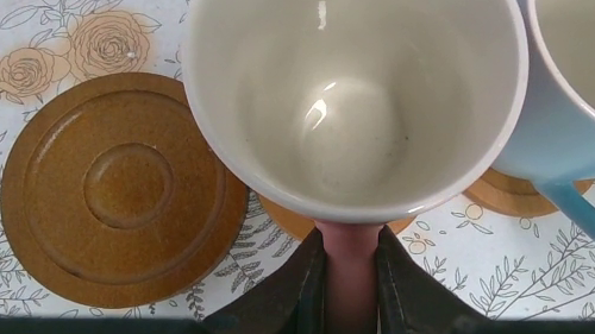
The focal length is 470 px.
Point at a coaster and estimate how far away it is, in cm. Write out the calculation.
Pixel: (123, 209)
Endpoints: (53, 99), (176, 293)
Size in the image = √((176 − 53)² + (293 − 99)²) = 230 px
Actual size ≈ 10.8 cm
Depth = focal length × actual size ÷ size in the image = 470 × 10.8 ÷ 230 = 22.1 cm
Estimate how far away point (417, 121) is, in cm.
15.7
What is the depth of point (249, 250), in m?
0.218
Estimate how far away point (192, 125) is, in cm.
21.7
